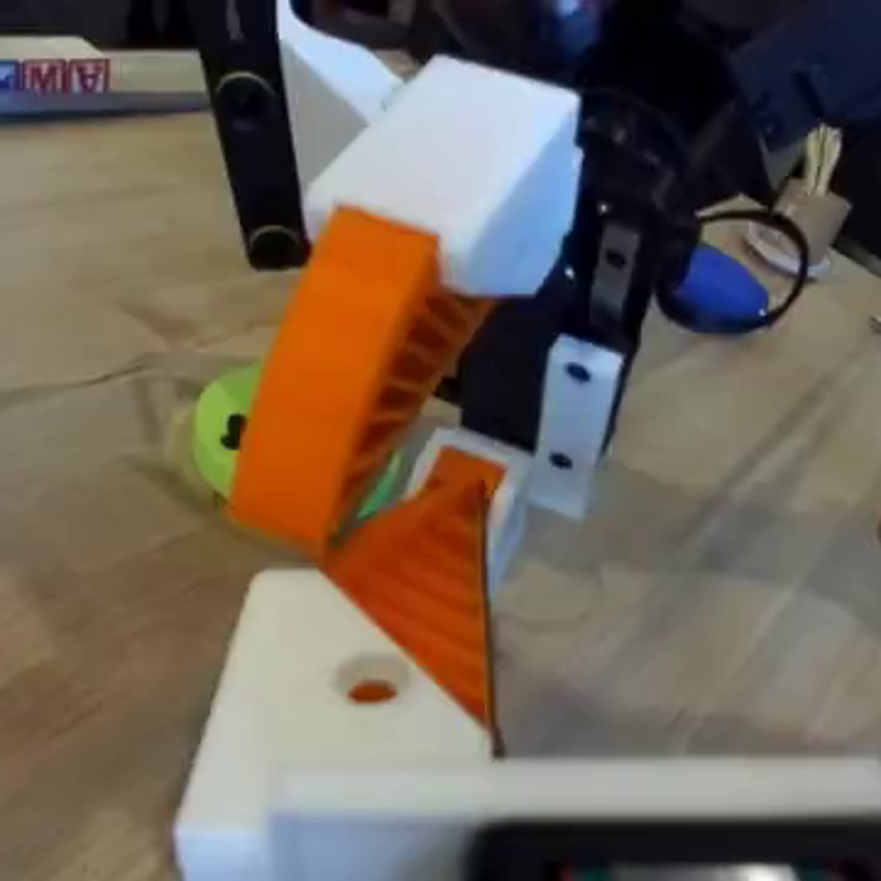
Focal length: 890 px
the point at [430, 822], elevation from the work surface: 19.9 cm.
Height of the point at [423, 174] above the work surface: 20.6 cm.
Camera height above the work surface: 26.3 cm.
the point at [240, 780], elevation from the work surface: 19.2 cm.
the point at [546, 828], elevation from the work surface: 20.3 cm.
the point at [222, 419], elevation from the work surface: 2.0 cm.
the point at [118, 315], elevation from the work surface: 0.0 cm.
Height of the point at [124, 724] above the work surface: 0.0 cm.
